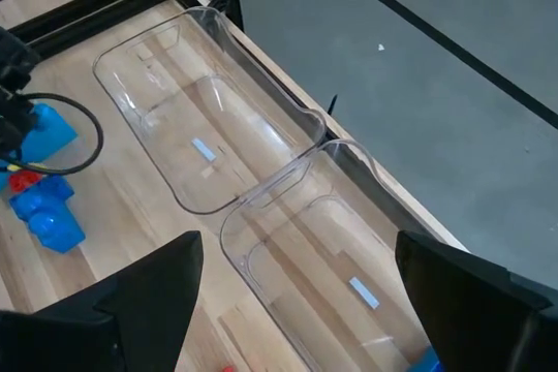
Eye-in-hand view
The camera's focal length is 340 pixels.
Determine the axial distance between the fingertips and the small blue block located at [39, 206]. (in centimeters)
About 24.0 cm
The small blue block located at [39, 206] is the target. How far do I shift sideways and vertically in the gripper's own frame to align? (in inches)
Left 10.5 in; down 3.7 in
